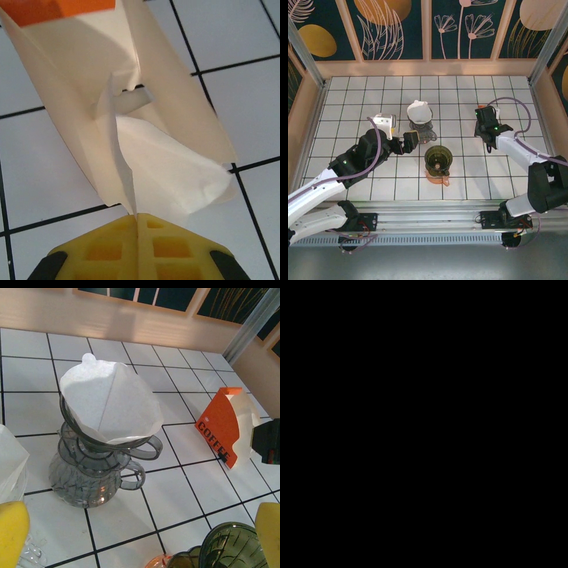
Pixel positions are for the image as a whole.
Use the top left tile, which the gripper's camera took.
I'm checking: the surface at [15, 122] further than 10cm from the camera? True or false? true
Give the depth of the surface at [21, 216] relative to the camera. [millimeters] 183mm
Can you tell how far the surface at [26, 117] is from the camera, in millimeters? 206mm
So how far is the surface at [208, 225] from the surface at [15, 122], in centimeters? 19.1cm
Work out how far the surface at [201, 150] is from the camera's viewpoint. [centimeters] 20.3cm
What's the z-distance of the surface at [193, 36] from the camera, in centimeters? 24.3cm
